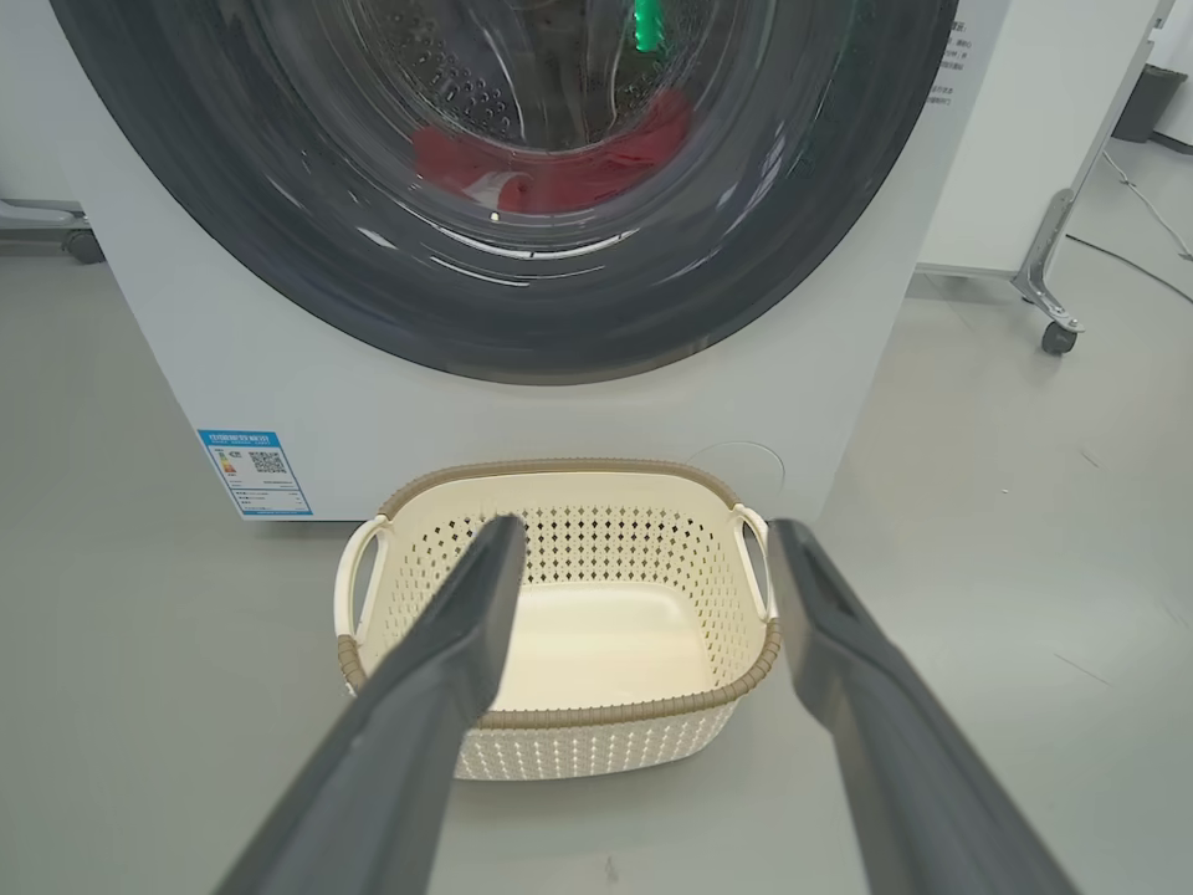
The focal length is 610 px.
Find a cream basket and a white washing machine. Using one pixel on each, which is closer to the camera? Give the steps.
Cream basket: at (648, 642), depth ≈ 55.7 cm
White washing machine: at (503, 231), depth ≈ 42.2 cm
Depths: 42.2 < 55.7
Answer: white washing machine
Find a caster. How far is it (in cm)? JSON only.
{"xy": [1056, 337], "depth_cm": 104.9}
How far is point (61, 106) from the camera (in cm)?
33.5
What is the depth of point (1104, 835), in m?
0.469
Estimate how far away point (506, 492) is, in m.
0.514
